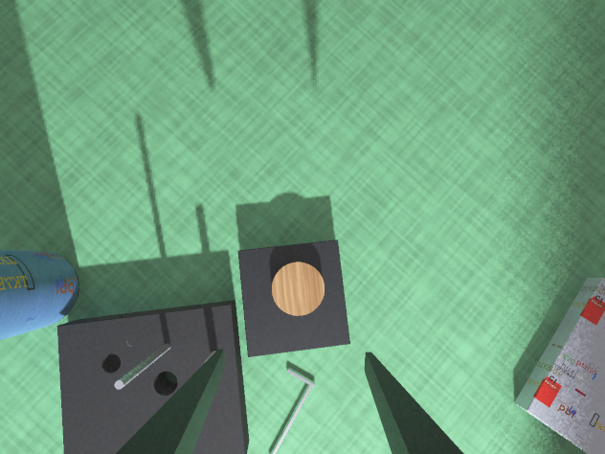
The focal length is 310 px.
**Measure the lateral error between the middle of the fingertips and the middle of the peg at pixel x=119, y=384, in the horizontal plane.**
around 8.1 cm

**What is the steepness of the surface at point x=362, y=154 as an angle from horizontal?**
around 0°

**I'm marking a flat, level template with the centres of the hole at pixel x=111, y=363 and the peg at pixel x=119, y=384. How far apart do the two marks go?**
around 3.7 cm

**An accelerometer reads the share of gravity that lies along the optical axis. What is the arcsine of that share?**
around 83°

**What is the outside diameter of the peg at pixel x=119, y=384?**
around 0.4 cm

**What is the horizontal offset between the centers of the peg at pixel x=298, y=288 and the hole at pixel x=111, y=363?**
around 13.0 cm

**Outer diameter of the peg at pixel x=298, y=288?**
around 3.5 cm

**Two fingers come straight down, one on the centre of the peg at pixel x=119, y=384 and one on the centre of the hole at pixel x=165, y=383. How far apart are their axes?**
around 2.3 cm

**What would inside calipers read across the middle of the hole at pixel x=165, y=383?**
around 1.5 cm

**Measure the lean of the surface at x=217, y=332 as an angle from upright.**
around 90°

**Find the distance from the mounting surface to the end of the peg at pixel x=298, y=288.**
around 0.9 cm

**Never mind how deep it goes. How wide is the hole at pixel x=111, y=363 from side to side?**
around 1.2 cm

